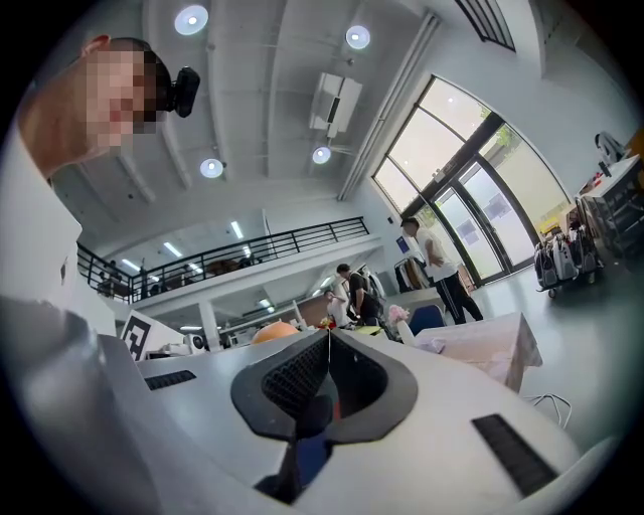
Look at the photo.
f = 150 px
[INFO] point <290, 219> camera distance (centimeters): 448.9
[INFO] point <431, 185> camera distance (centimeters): 297.1
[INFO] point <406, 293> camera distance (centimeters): 354.0
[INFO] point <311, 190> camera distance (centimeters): 508.4
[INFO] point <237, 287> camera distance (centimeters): 320.6
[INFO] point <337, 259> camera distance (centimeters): 409.0
